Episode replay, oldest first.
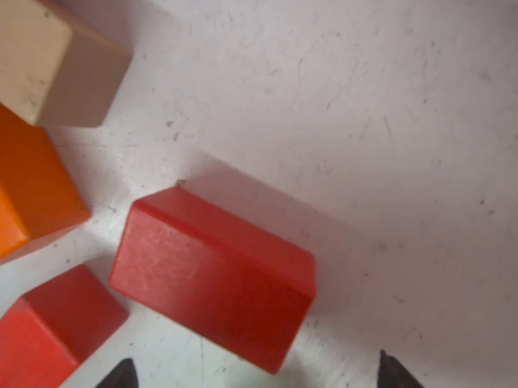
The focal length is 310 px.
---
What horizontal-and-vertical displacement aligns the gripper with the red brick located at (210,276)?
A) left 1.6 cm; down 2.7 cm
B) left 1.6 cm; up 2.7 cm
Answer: B
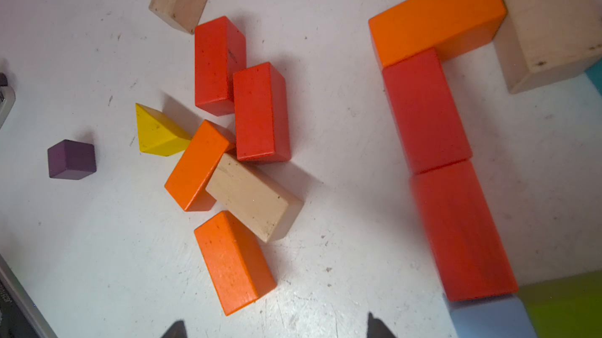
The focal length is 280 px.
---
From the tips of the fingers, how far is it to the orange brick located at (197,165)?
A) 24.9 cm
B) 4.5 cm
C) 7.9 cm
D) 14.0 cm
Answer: D
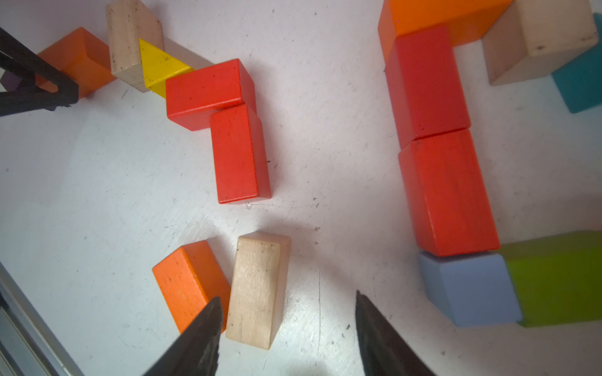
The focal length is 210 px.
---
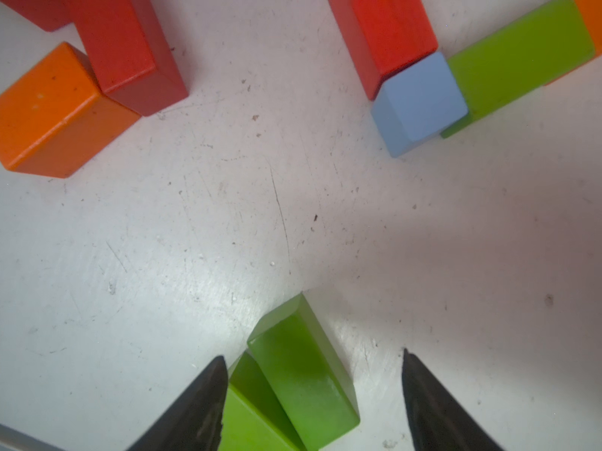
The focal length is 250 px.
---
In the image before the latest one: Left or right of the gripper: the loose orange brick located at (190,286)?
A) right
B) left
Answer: B
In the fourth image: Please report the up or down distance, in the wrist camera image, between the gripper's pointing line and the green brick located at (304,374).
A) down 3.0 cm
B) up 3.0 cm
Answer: A
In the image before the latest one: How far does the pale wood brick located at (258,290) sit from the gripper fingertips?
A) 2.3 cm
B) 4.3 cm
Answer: B
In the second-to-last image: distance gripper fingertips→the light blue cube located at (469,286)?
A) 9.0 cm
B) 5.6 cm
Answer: A
